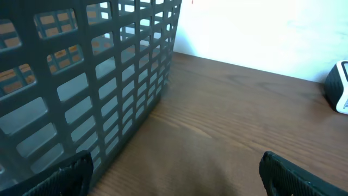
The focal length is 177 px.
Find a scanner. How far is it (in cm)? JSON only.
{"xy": [339, 86], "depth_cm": 41.0}
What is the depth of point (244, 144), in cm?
31.7
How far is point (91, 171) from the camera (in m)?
0.103
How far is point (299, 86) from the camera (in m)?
0.505
